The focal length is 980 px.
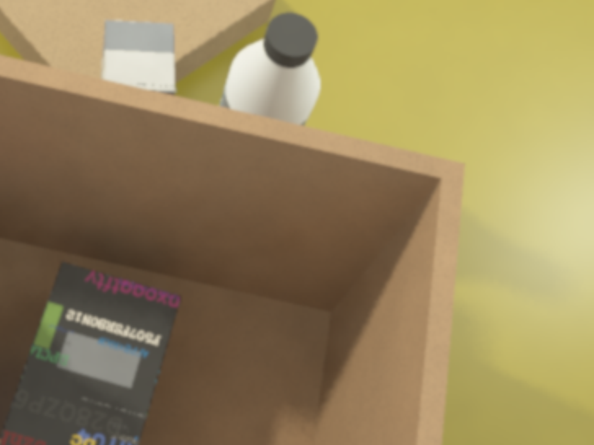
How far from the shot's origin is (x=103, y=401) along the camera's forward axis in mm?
551

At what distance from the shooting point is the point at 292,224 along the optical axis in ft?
1.827

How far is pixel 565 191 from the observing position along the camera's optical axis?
0.762m

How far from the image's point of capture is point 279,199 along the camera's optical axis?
1.742ft

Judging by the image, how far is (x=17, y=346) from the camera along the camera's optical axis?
62.1cm

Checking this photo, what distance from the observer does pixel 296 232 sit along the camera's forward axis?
0.566 meters

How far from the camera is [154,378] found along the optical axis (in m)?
0.563

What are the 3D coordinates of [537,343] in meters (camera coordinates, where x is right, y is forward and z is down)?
(0.169, 0.707, 0.085)

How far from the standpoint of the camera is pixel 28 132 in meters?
0.502

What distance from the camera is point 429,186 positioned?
493 millimetres
